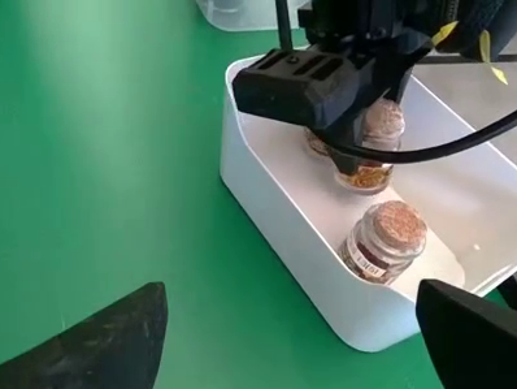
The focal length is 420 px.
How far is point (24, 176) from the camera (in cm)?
28.1
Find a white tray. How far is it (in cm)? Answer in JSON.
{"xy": [495, 220], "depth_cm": 28.2}
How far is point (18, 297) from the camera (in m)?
0.23
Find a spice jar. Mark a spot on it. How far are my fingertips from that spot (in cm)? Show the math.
Where the fingertips would meet: at (288, 309), depth ≈ 10.9 cm
Spice jar: at (385, 242), depth ≈ 24.2 cm
Forward = object depth − fingertip depth = 24.2 − 10.9 = 13.3 cm
Right of the fingertips ≈ 6.8 cm
Down from the fingertips ≈ -1.5 cm
Distance = √(forward² + right² + down²) = √(13.3² + 6.8² + (-1.5)²) = 15.0 cm
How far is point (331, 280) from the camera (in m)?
0.23
